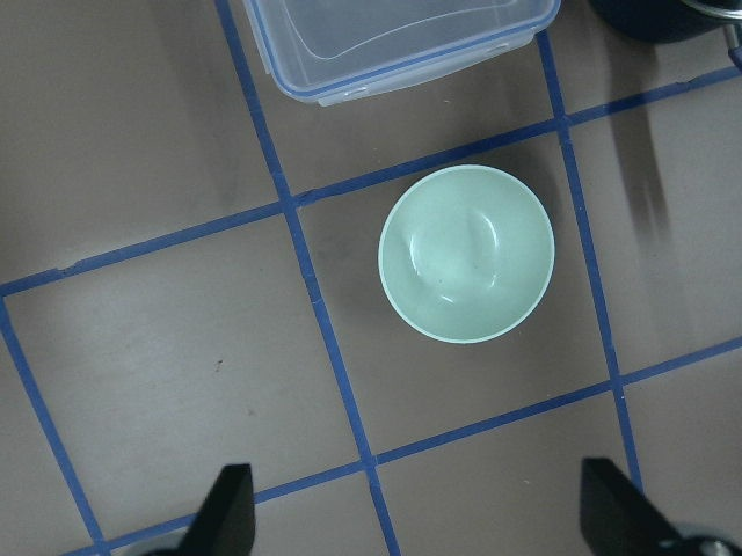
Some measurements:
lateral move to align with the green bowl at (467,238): Right 6.6 centimetres
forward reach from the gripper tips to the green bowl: 29.9 centimetres
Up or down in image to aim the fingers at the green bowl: Up
